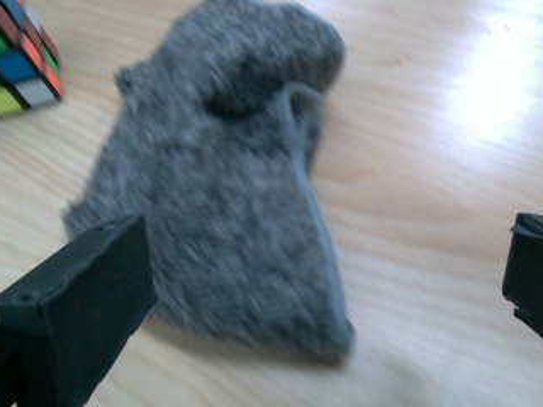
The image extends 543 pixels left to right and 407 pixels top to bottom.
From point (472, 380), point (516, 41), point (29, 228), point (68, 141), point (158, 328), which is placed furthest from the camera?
point (516, 41)

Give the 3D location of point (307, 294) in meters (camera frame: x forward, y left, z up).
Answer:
(0.125, -0.013, -0.031)

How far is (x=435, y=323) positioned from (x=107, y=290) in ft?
0.396

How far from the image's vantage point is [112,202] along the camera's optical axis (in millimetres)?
162

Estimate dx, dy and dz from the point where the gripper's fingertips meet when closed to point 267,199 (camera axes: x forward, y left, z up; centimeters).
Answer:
(3.6, 1.8, 0.8)

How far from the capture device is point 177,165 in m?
0.157

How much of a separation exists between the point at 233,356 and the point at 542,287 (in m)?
0.105

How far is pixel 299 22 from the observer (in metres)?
0.170

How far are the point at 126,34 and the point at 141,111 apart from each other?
12.9 centimetres

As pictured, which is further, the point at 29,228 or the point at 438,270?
the point at 29,228

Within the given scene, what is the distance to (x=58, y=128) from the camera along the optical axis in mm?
219

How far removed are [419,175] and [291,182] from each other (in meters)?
0.073

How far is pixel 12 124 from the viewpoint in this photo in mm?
224

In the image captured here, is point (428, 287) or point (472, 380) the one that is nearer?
point (472, 380)

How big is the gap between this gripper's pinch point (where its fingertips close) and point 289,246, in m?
0.027

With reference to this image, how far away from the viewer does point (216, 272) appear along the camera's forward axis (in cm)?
13.7

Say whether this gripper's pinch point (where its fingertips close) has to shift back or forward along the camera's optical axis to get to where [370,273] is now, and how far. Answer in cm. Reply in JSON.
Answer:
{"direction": "forward", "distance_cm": 4.2}

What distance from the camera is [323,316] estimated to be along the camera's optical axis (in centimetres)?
12.4

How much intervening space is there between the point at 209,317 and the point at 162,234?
0.125 ft

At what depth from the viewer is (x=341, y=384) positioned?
131 millimetres

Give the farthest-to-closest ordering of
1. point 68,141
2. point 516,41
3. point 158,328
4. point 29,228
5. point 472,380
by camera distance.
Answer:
point 516,41 > point 68,141 > point 29,228 > point 158,328 > point 472,380

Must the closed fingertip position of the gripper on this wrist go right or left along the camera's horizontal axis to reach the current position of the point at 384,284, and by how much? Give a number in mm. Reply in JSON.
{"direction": "right", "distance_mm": 31}

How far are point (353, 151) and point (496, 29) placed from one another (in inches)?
6.32

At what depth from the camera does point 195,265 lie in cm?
14.0

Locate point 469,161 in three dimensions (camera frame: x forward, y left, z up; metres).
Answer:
(0.184, -0.102, 0.021)

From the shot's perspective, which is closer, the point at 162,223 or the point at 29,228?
the point at 162,223

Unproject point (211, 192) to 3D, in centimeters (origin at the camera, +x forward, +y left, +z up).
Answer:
(15.0, 2.4, 0.4)
